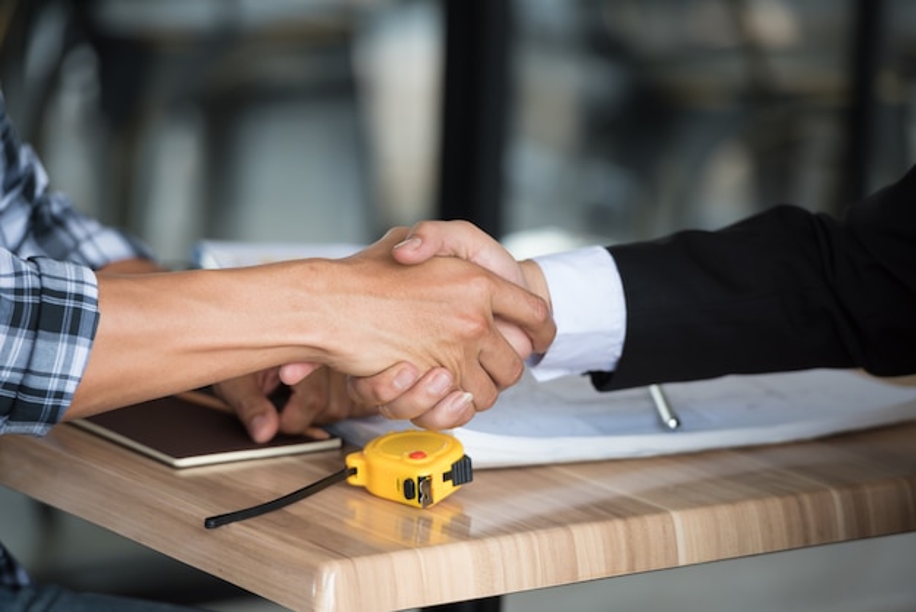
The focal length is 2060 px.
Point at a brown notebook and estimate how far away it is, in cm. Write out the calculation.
Pixel: (193, 434)
Endpoints: (73, 422), (340, 445)
Size in pixels = sqrt((340 - 73)**2 + (445 - 422)**2) = 268 px
Real size ~ 16.5 cm
Depth = focal length * real size / size in pixels = 2060 * 16.5 / 268 = 126.8 cm
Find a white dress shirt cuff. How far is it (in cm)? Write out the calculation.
Pixel: (583, 314)
Endpoints: (578, 374), (587, 248)
Size in pixels = sqrt((587 - 578)**2 + (374 - 248)**2) = 126 px
Real size ~ 8.3 cm
Depth = focal length * real size / size in pixels = 2060 * 8.3 / 126 = 135.7 cm
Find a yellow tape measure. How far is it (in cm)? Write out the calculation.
Pixel: (385, 473)
Endpoints: (204, 520), (467, 456)
Size in pixels = sqrt((467 - 204)**2 + (520 - 456)**2) = 271 px
Real size ~ 15.4 cm
Depth = focal length * real size / size in pixels = 2060 * 15.4 / 271 = 117.1 cm
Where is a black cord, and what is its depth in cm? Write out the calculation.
Pixel: (278, 501)
Endpoints: (204, 526), (354, 472)
Size in pixels = sqrt((354 - 204)**2 + (526 - 472)**2) = 159 px
Real size ~ 8.6 cm
Depth = focal length * real size / size in pixels = 2060 * 8.6 / 159 = 111.4 cm
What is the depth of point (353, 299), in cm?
124.6
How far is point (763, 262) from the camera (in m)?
1.35
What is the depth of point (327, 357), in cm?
124.5
